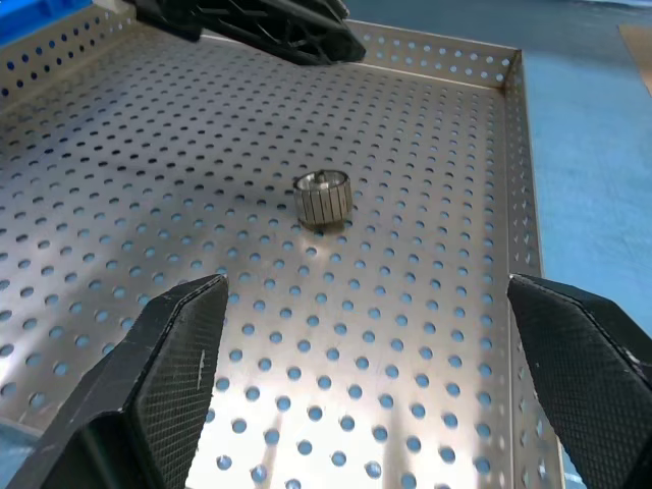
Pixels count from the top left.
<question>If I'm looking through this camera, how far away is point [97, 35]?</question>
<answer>390mm</answer>
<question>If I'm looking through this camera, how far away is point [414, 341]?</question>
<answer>207mm</answer>
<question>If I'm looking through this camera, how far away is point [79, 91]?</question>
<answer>346mm</answer>
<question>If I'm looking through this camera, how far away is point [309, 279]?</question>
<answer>230mm</answer>
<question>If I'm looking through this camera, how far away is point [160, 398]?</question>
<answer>63mm</answer>
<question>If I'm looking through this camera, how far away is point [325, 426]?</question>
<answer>179mm</answer>
